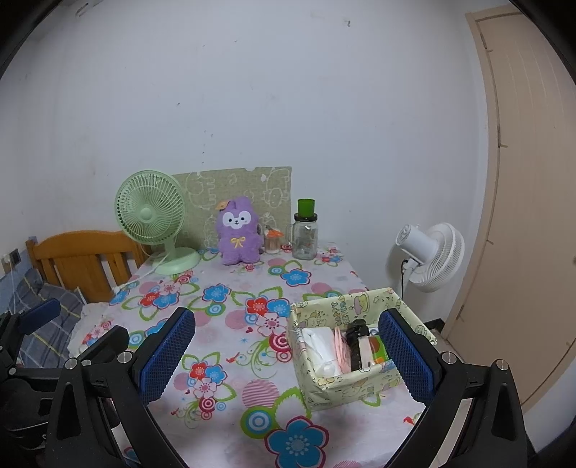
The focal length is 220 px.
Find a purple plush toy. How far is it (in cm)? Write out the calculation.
Pixel: (241, 242)
Endpoints: (218, 233), (257, 228)
Size in the image = sqrt((257 - 218)^2 + (233 - 228)^2) = 39 px
Real size ≈ 12.8 cm
Distance from the camera = focal length * real size / size in the image = 220 * 12.8 / 39 = 72.2 cm
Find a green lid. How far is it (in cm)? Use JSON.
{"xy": [305, 203], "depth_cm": 64.9}
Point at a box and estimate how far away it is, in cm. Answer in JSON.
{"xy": [337, 311], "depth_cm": 36.8}
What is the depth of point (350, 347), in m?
0.309
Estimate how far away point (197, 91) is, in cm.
57.3
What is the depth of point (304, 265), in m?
0.673
